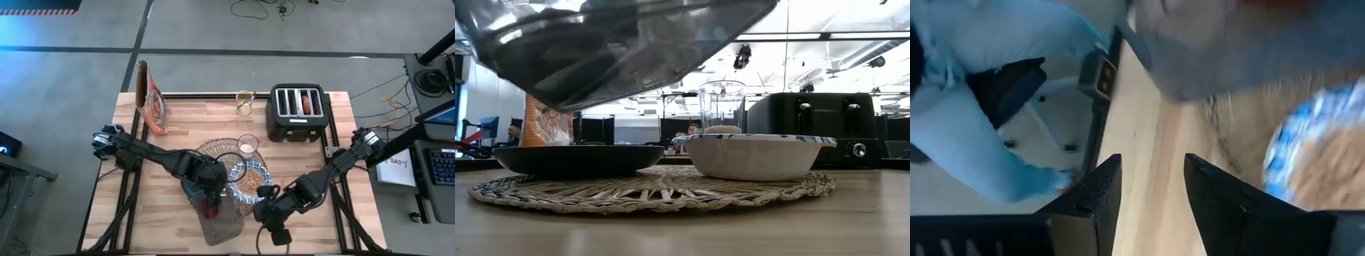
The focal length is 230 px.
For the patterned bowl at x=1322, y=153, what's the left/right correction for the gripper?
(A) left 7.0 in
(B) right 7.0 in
B
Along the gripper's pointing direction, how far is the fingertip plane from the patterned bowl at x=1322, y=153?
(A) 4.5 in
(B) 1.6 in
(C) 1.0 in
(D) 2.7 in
A
